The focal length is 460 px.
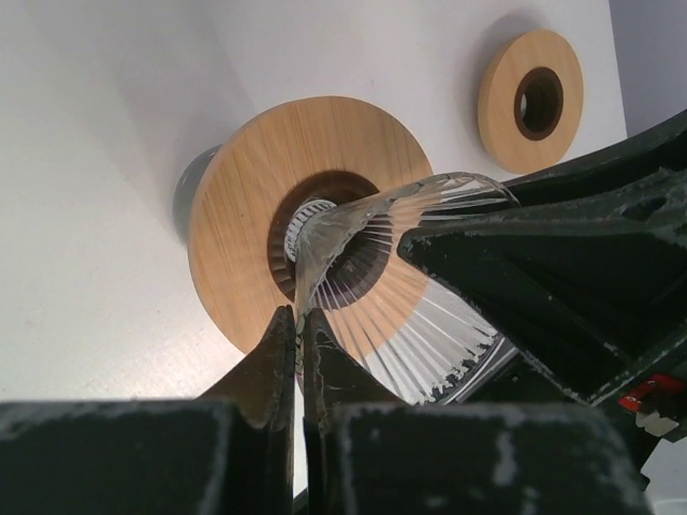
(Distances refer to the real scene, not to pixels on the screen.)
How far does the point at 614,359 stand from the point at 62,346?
29.4 centimetres

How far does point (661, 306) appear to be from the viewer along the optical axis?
5.20 inches

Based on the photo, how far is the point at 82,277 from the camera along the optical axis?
0.28 meters

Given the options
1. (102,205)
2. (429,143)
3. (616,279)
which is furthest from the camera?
(429,143)

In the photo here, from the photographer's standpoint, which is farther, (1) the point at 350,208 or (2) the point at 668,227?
(1) the point at 350,208

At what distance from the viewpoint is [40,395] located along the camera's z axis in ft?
0.91

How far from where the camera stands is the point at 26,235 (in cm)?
25.5

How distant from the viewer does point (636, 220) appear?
0.394ft

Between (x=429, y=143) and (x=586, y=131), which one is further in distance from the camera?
(x=586, y=131)

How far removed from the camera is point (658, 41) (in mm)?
509

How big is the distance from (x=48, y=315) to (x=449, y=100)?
1.117 ft

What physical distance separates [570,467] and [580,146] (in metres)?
0.53

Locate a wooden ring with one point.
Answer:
(267,215)

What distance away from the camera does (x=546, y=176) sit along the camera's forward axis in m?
0.16

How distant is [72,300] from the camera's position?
0.906ft

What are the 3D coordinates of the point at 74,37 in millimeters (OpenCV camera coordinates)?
(-152, -124, 247)

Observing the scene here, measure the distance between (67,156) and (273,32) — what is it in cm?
15.4

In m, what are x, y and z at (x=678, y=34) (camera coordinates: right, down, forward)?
(0.339, -0.226, 0.495)

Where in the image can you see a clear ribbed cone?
[434,322]
